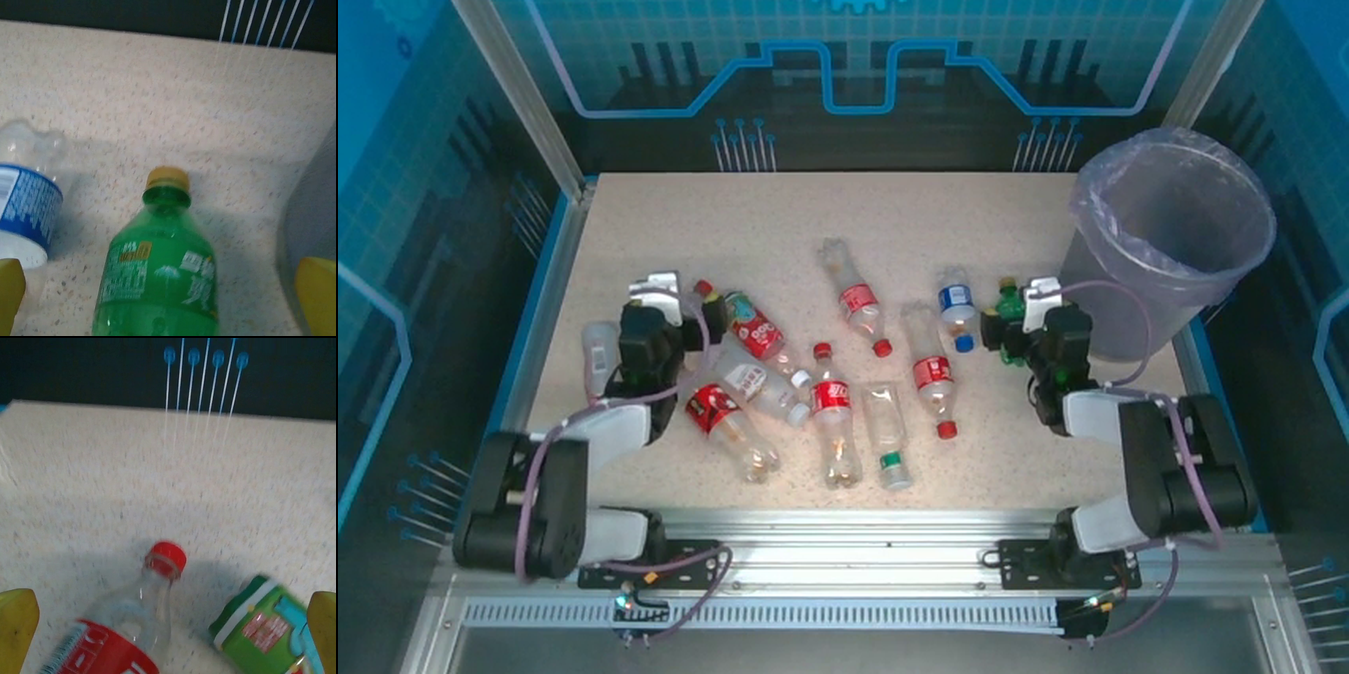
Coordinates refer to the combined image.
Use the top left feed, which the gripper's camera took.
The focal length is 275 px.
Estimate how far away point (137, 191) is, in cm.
22.3
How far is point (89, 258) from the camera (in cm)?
18.5
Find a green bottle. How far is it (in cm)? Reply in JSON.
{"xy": [158, 280], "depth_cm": 11.9}
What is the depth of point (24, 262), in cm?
16.4
